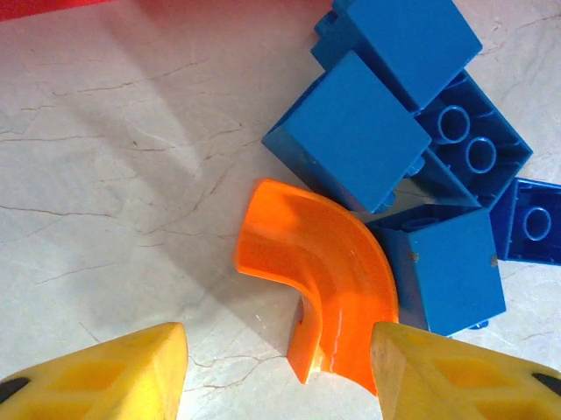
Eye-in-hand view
<question>If a robot wrongly reported which side of the blue brick at (347, 137) the small blue lego at (439, 247) is on, what did it report, right or left?</question>
<answer>left</answer>
<question>In the camera image, which way does the gripper travel when it goes straight from the curved orange lego at (301, 241) over to the small blue lego at (439, 247): right or left?</question>
<answer>right</answer>
<question>If the photo is trimmed a little at a time from the bottom, which of the curved orange lego at (301, 241) or the blue brick at (347, 137) gets cut off first?</question>
<answer>the curved orange lego</answer>
